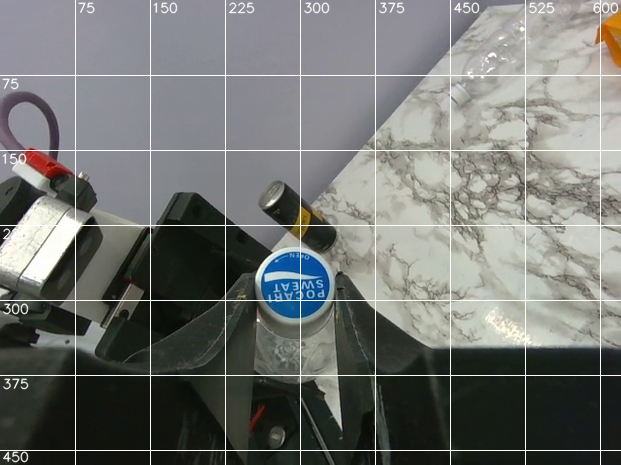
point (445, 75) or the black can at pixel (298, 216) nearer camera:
The black can at pixel (298, 216)
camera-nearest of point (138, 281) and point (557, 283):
Point (138, 281)
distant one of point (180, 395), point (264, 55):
Point (264, 55)
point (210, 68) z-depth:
62.8 cm
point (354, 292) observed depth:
12.2 cm
